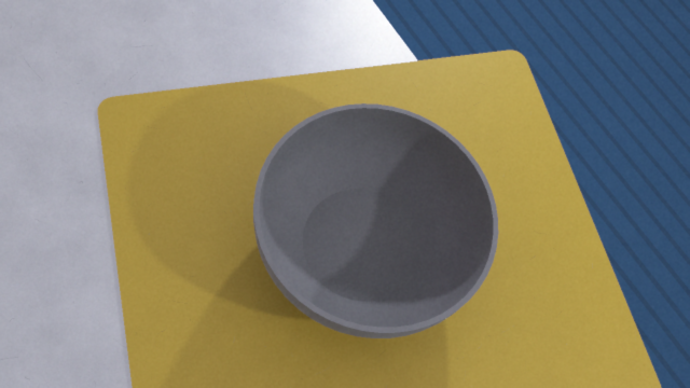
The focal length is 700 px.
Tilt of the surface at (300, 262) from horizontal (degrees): 34 degrees
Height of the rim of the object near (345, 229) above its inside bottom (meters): 0.07 m
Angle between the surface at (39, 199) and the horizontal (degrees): 0 degrees
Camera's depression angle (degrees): 63 degrees
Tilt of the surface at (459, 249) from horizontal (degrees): 54 degrees
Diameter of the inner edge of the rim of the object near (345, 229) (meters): 0.19 m
